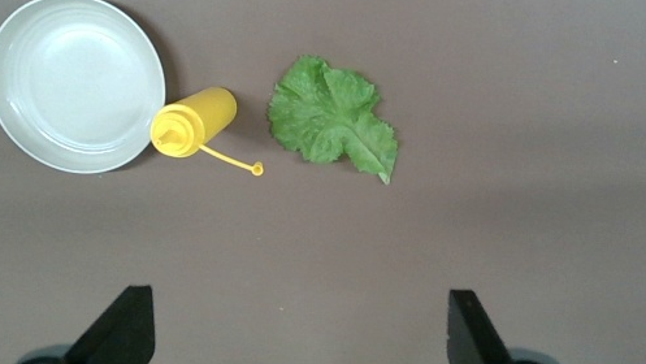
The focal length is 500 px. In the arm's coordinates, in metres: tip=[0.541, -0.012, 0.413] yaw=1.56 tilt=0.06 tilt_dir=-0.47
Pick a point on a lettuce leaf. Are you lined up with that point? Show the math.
Lettuce leaf: pixel (323, 118)
Spot straight below the gripper: (334, 111)
Gap right in the image ≈ -0.014 m
Gap up in the image ≈ -0.009 m
Image right, in the arm's axes = (cos(yaw), sin(yaw)) = (cos(1.56), sin(1.56)) = (0.011, 1.000)
Image up, in the arm's axes = (-sin(yaw), cos(yaw)) = (-1.000, 0.011)
Move = gap right · image right + gap up · image up = -0.014 · (0.011, 1.000) + (-0.009) · (-1.000, 0.011) = (0.009, -0.014) m
Goal = tip + move = (0.541, -0.012) + (0.009, -0.014) = (0.550, -0.026) m
Distance to move = √(0.009² + (-0.014)²) = 0.017 m
Lined up (within 0.02 m)? 0.017 < 0.02, so yes
